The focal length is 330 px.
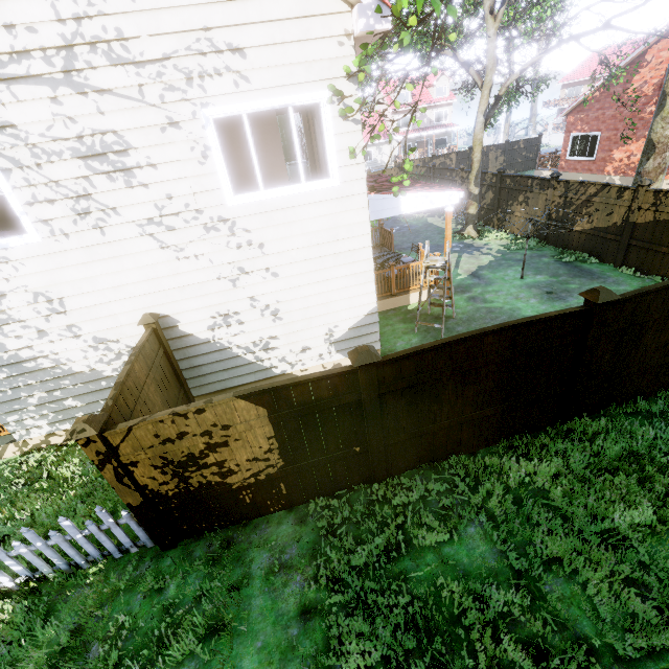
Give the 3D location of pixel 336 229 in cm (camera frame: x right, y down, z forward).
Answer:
(3, -201, 640)

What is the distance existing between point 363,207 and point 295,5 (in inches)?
117

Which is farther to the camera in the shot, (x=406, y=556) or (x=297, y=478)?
(x=297, y=478)

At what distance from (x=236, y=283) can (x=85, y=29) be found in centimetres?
392

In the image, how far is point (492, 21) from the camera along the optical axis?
1159 cm

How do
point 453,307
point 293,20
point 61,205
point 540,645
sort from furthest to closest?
point 453,307 → point 61,205 → point 293,20 → point 540,645

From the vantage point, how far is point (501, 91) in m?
12.4

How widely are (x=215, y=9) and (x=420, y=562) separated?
7913mm

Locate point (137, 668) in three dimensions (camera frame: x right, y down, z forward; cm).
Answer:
(-218, 369, 370)

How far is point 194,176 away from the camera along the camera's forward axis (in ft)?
17.9

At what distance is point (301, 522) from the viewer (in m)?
5.02

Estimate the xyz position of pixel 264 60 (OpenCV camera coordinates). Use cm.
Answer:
(-103, -407, 496)

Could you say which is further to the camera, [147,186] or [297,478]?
[147,186]

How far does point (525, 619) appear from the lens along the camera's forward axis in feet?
11.9

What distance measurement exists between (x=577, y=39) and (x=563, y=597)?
15.9 metres

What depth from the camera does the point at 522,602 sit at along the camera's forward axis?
12.6 ft

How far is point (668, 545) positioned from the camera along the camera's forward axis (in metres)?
4.12

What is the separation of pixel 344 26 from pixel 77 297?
6.20 meters

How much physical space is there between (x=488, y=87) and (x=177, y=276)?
13.2 m

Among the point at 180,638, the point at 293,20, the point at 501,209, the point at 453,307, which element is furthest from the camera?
the point at 501,209

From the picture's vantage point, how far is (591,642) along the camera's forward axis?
3.49 metres

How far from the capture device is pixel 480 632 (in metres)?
3.68

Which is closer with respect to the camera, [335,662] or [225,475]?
[335,662]
